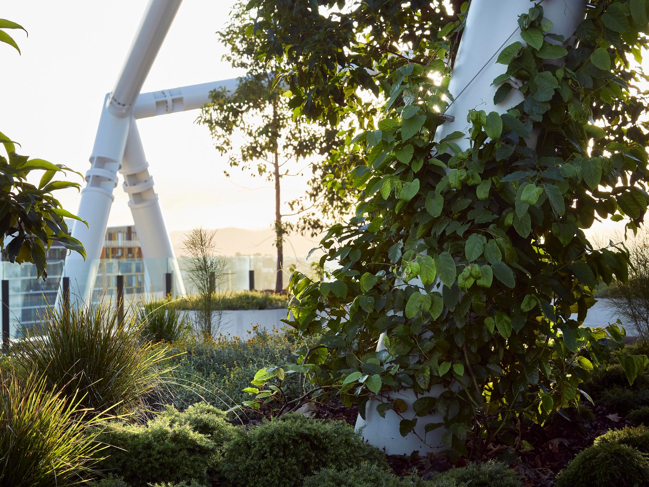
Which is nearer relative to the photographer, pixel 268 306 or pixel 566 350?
pixel 566 350

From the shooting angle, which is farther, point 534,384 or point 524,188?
point 534,384

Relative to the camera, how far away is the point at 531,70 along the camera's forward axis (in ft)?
6.75

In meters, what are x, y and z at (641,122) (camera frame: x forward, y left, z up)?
(3.61, -2.14, 0.82)

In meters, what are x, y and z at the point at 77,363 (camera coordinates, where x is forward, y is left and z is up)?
(2.87, 1.36, -0.66)

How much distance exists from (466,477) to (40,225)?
1.69 meters

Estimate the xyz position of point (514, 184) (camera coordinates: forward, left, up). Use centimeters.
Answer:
(196, -70, 22)

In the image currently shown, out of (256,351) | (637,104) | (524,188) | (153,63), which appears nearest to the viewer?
(524,188)

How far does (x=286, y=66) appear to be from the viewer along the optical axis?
4.55 m

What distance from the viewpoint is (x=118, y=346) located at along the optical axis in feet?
9.90

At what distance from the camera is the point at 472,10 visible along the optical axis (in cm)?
231

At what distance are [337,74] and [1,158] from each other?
2.61 metres

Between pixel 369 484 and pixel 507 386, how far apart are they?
2.61ft

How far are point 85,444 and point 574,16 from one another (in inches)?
102

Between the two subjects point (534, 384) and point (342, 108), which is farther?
point (342, 108)

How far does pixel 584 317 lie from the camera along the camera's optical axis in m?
2.25

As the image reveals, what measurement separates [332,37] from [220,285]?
1001 centimetres

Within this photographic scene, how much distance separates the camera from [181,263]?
12.8 metres

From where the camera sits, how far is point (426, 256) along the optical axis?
6.30ft

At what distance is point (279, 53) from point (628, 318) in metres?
4.09

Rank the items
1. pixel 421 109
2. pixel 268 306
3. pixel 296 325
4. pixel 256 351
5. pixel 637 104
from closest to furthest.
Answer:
pixel 421 109 < pixel 296 325 < pixel 637 104 < pixel 256 351 < pixel 268 306

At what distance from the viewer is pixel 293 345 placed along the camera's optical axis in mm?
4362

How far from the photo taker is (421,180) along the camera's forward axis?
7.30 feet
